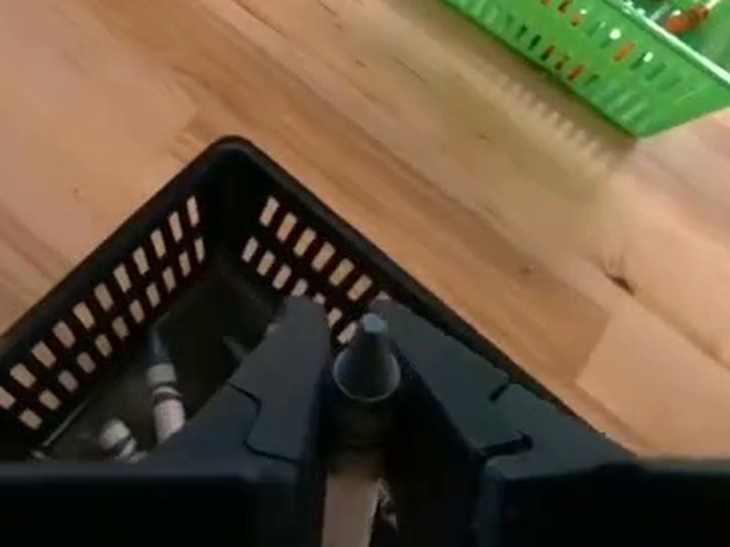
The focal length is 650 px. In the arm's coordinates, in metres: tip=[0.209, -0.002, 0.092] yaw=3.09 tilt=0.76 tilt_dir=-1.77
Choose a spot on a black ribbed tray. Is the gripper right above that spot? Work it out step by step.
Black ribbed tray: at (75, 354)
Spot straight below the gripper: (280, 402)
Offset right in the picture ≈ -0.059 m
Offset up in the picture ≈ 0.007 m
Picture right, in the arm's axes = (cos(yaw), sin(yaw)) = (cos(3.09), sin(3.09)) = (-0.999, 0.052)
Picture up, in the arm's axes = (-sin(yaw), cos(yaw)) = (-0.052, -0.999)
Move = offset right · picture right + offset up · picture up = -0.059 · (-0.999, 0.052) + 0.007 · (-0.052, -0.999) = (0.059, -0.010) m
Goal = tip + move = (0.209, -0.002) + (0.059, -0.010) = (0.268, -0.012) m
Length of the move = √(0.059² + (-0.010)²) = 0.060 m
Lined up (within 0.02 m)? 0.060 ≥ 0.02, so no
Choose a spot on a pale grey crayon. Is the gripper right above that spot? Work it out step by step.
Pale grey crayon: at (358, 354)
Spot straight below the gripper: (280, 402)
Offset right in the picture ≈ -0.005 m, after correcting for the viewing angle (in raw pixels, the point is right of the landing spot)
Offset up in the picture ≈ -0.010 m, after correcting for the viewing angle (in raw pixels, the point is above the landing spot)
Picture right, in the arm's axes = (cos(yaw), sin(yaw)) = (cos(3.09), sin(3.09)) = (-0.999, 0.052)
Picture up, in the arm's axes = (-sin(yaw), cos(yaw)) = (-0.052, -0.999)
Move = offset right · picture right + offset up · picture up = -0.005 · (-0.999, 0.052) + (-0.010) · (-0.052, -0.999) = (0.006, 0.010) m
Goal = tip + move = (0.209, -0.002) + (0.006, 0.010) = (0.215, 0.008) m
Length of the move = √(0.006² + 0.010²) = 0.012 m
Lined up (within 0.02 m)? 0.012 < 0.02, so yes
